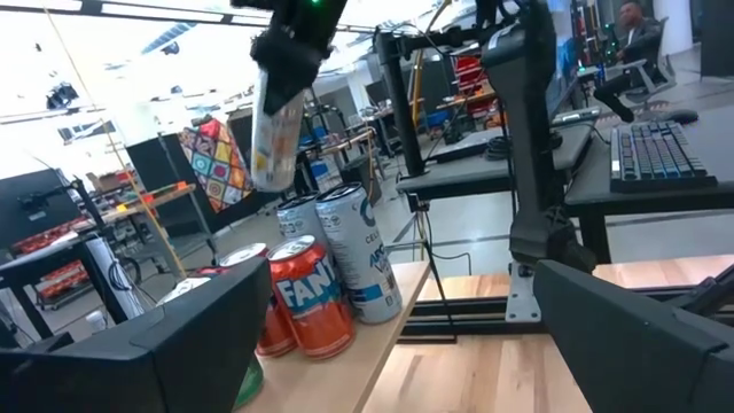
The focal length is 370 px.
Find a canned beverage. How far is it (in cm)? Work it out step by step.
Position in the image: (304, 279)
Edge pixels: (288, 241), (334, 355)
Span in pixels = sqrt((334 - 288)^2 + (355 - 241)^2) = 123 px
Real span ≈ 12.8 cm
Depth = focal length * real span / span in pixels = 370 * 12.8 / 123 = 38.5 cm
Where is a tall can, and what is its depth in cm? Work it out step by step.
Position in the image: (342, 204)
Edge pixels: (337, 262), (383, 245)
Span in pixels = sqrt((383 - 337)^2 + (262 - 245)^2) = 49 px
Real span ≈ 5.4 cm
Depth = focal length * real span / span in pixels = 370 * 5.4 / 49 = 40.8 cm
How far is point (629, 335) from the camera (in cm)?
7.2
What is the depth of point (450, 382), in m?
0.501
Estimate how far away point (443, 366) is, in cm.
53.6
